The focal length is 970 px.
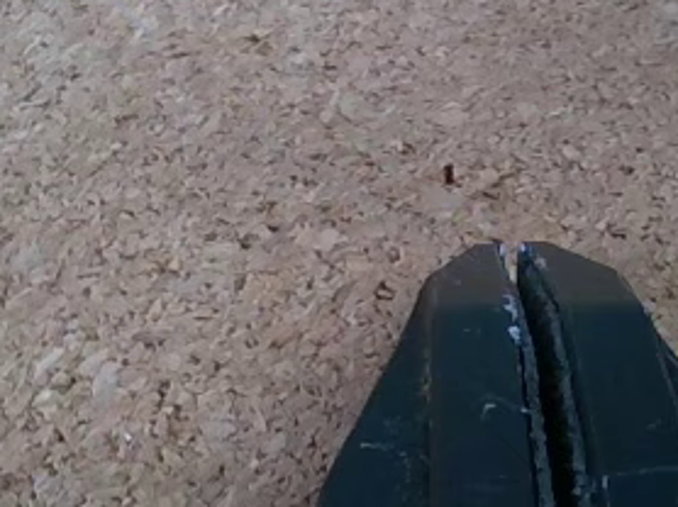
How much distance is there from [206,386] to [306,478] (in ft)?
0.053

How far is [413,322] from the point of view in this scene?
8.6cm

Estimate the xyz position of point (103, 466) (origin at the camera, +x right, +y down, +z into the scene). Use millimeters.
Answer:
(-24, 22, 104)

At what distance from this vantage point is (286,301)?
0.114 meters

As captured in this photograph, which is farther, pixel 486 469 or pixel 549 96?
pixel 549 96

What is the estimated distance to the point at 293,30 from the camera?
0.143m

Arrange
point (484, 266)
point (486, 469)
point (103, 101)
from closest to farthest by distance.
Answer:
point (486, 469)
point (484, 266)
point (103, 101)

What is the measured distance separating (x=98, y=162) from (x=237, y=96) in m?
0.021

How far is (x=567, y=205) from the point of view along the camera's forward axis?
0.386 feet

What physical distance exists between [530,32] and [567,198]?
0.032 metres

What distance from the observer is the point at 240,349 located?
11.0 centimetres

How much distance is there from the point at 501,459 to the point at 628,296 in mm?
26

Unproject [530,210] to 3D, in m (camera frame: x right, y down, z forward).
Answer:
(0.024, -0.005, 0.118)

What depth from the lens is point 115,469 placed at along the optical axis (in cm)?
10.3

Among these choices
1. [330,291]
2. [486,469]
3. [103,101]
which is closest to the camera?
[486,469]

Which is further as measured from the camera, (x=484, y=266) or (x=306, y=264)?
(x=306, y=264)

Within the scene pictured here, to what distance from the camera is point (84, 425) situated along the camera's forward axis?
0.107 m

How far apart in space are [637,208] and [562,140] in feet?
0.047

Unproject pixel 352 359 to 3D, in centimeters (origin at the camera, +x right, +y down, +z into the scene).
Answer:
(0.2, 1.2, 10.8)

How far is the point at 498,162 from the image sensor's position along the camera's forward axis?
0.123 meters

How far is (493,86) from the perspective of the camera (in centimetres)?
13.1

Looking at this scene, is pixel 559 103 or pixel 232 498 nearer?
pixel 232 498
